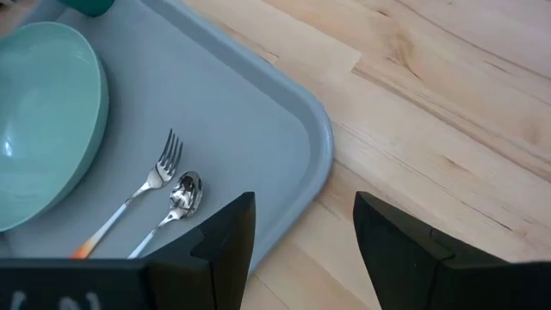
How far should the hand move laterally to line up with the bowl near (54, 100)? left: 31.9 cm
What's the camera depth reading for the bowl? 37.9 cm
